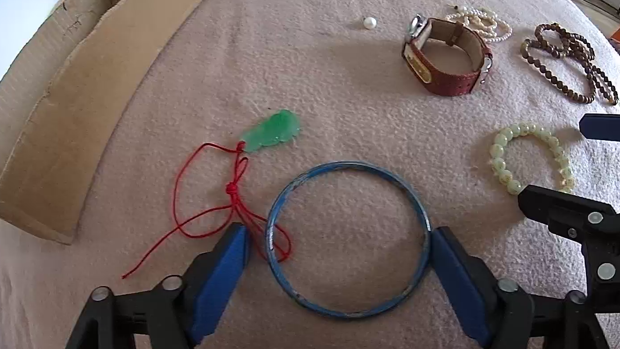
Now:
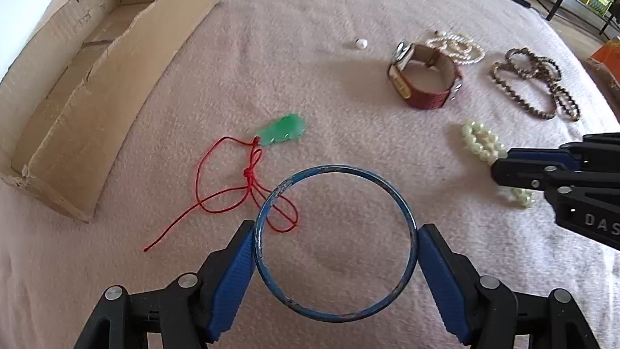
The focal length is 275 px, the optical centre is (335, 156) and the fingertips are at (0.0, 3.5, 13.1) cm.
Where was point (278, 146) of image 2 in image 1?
[267, 152]
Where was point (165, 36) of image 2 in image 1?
[143, 34]
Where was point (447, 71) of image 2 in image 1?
[473, 49]
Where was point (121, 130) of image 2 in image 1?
[98, 141]
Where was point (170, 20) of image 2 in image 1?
[147, 15]
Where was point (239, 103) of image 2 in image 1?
[223, 101]
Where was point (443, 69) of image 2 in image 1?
[468, 48]
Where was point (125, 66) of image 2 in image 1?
[95, 71]
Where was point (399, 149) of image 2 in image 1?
[420, 149]
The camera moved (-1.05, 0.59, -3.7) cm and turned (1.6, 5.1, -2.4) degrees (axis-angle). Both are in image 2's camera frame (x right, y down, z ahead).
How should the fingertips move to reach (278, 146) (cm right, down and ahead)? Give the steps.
Same point in image 1: (267, 152)
Lens distortion: small
With the camera's turn undone = (267, 152) rotated by (-1.6, -5.1, 2.4) degrees = (240, 156)
Parallax in x = 240 - 278 = -38 px
Pixels from centre = 240 - 335 = -95 px
Depth = (focal length * move right - pixels from centre * move ahead) / parallax = (275 * (-1.05) - (-95) * (-3.7)) / (-38) = (-288.75 - 351.5) / (-38) = -640.25 / (-38) = 16.8 cm
Right of the camera = (x - centre x) * depth / focal length = (278 - 335) * 16.8 / 275 = -3.5 cm
Down from the camera = (y - centre y) * depth / focal length = (146 - 156) * 16.8 / 275 = -0.6 cm
From the fingertips = (right, down, depth) - fingertips = (-3.5, -0.6, 16.8) - (0.0, 3.5, 13.1) = (-3.5, -4.1, 3.7) cm
Would the fingertips close on that exact spot? no
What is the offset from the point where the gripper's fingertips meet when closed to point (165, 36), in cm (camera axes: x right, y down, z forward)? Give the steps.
Same point in image 1: (143, 34)
Lens distortion: too large to triangulate
Depth by eye: about 17.2 cm
Right of the camera: about -13.6 cm
Down from the camera: about -9.5 cm
From the fingertips = (right, down, depth) - fingertips = (-13.6, -9.5, 17.2) - (0.0, 3.5, 13.1) = (-13.6, -13.0, 4.1) cm
Would the fingertips close on that exact spot? no
